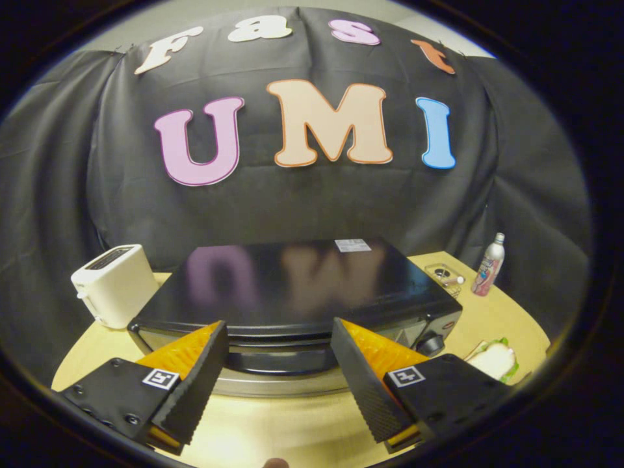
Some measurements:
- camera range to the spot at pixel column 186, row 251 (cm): 61.7
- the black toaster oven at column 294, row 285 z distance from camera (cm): 21.2
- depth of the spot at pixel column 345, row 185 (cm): 62.4
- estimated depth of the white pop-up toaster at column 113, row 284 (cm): 27.7
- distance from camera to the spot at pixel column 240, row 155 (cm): 53.7
